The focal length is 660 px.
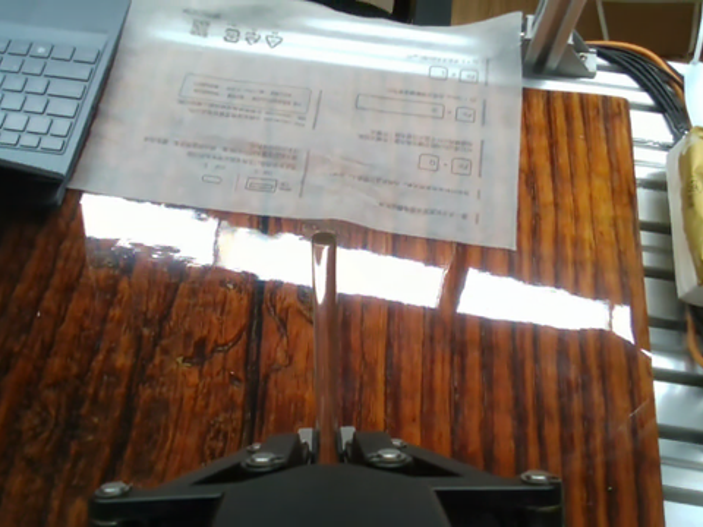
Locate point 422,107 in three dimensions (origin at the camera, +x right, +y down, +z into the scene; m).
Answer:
(0.059, -0.130, 0.553)

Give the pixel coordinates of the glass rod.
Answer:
(324, 344)

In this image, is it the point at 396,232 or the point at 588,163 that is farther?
the point at 588,163

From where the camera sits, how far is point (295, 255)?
1.598 feet

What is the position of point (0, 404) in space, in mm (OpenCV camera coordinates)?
(-229, 92, 431)

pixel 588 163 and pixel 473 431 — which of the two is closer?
pixel 473 431

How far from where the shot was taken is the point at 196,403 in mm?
435

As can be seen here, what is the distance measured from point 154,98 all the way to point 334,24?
174 millimetres

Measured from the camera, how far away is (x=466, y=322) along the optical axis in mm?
467

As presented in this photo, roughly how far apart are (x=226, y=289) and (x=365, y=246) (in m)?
0.11

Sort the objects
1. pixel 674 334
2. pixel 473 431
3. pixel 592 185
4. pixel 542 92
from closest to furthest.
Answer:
1. pixel 473 431
2. pixel 674 334
3. pixel 592 185
4. pixel 542 92

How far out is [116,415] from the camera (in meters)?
0.43

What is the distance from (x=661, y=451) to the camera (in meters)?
0.43

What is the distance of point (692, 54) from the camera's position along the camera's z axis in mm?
1588

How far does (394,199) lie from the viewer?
51.1 centimetres

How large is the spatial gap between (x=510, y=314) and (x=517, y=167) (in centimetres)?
12.7

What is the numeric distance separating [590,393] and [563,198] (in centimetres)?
15.4

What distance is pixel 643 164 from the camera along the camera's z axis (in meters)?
0.53

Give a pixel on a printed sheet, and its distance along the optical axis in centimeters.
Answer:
(305, 101), 55.2 centimeters
